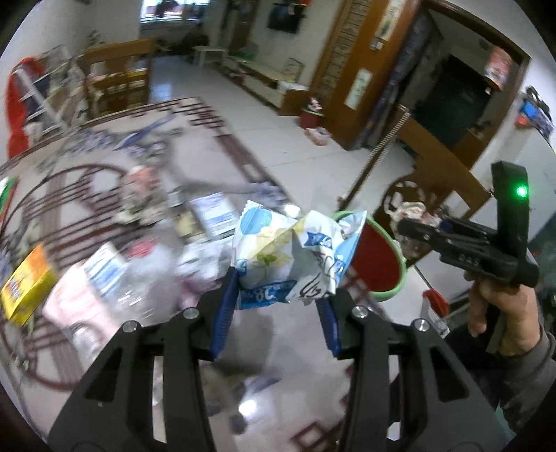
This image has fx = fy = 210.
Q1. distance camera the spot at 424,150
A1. approx. 531 millimeters

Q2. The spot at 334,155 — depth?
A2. approx. 2132 millimeters

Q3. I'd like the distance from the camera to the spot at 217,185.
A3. approx. 374 millimeters

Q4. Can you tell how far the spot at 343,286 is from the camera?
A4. approx. 308 millimeters

